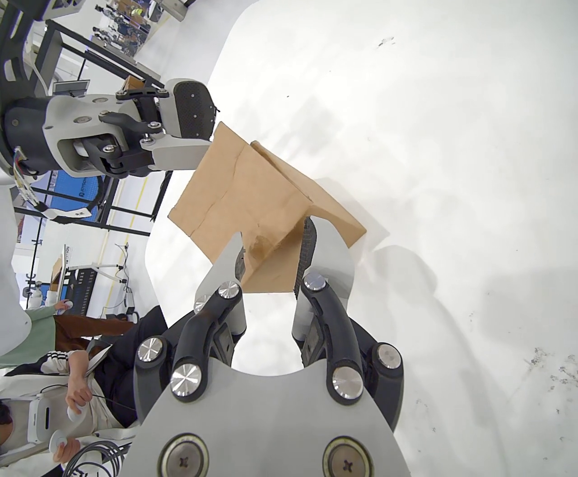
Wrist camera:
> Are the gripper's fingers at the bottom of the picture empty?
No, they're on the brown cardboard.
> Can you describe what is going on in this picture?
A robot gripper is holding a folded piece of brown cardboard over a white table, with another robotic gripper close by on the left. In the background there are metal frames, cables and a person holding white handheld devices.
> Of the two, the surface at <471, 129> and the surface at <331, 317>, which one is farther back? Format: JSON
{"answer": "surface at <471, 129>"}
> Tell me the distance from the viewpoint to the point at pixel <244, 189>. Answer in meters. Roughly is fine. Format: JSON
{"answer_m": 0.14}
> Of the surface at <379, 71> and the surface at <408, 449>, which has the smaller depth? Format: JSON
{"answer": "surface at <408, 449>"}
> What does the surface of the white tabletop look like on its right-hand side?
It is mostly plain white with some dark scuffs and smudges.
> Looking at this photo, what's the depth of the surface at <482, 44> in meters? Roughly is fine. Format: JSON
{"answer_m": 0.13}
